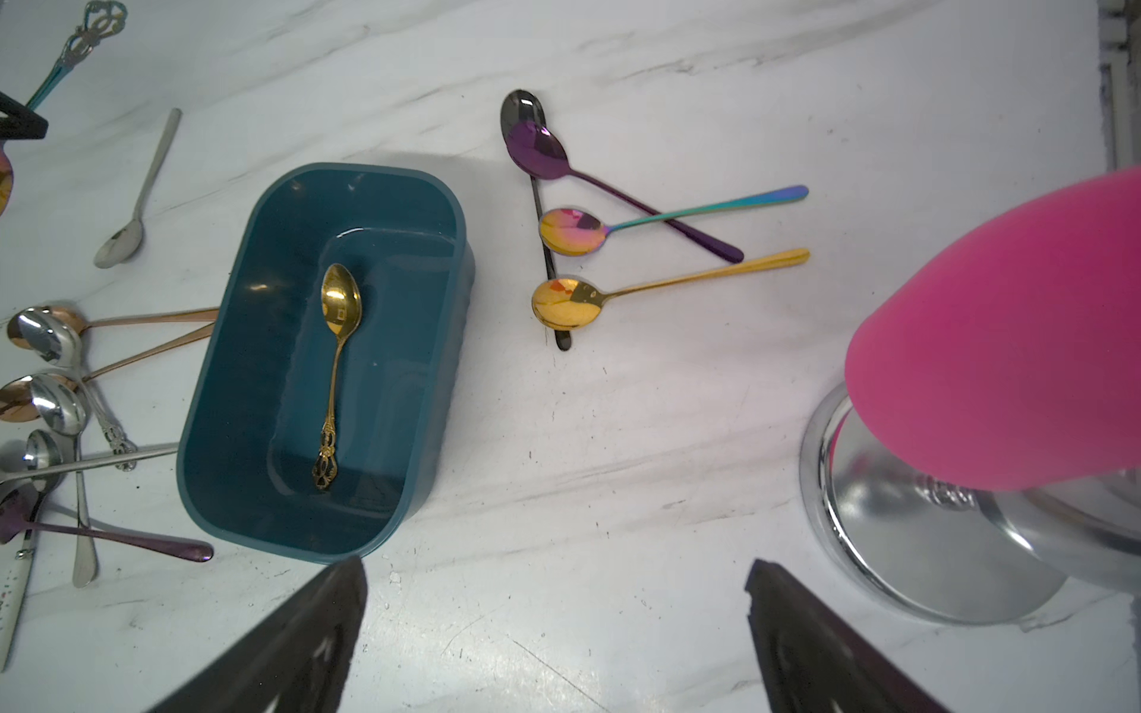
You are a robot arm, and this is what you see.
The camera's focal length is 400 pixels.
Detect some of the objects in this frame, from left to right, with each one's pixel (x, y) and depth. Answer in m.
- silver spoon: [123, 244], 0.371 m
- teal plastic container: [248, 451], 0.296 m
- gold spoon: [341, 297], 0.313 m
- purple spoon: [532, 147], 0.323 m
- gold spoon: [566, 303], 0.291 m
- rainbow spoon: [566, 231], 0.305 m
- round silver metal base: [923, 544], 0.237 m

